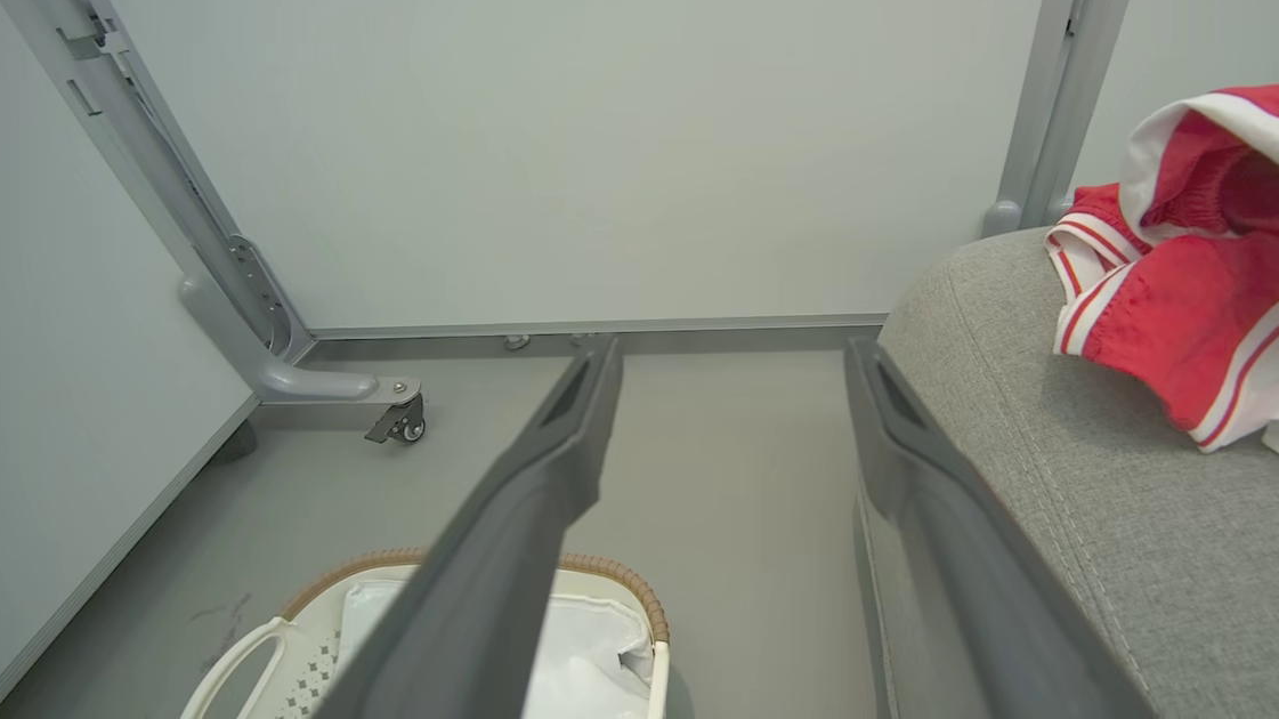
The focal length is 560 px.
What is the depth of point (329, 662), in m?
0.426
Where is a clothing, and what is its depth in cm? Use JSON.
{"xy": [1249, 275], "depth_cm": 22.3}
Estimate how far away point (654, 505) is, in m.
0.629
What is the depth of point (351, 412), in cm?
73.3
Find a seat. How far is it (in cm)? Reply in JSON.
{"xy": [1123, 538], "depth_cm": 21.2}
